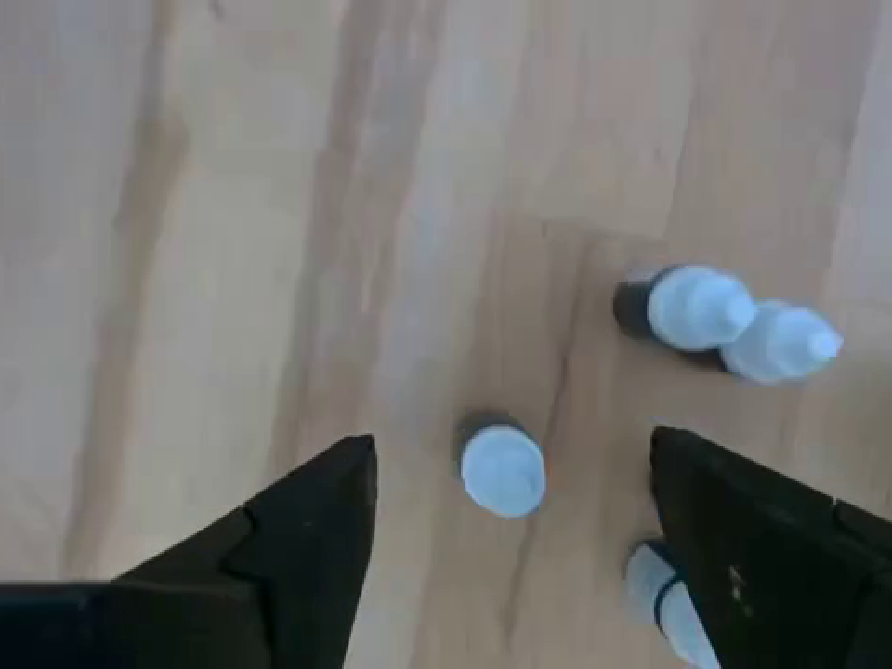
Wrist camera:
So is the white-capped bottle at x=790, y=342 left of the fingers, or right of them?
Right.
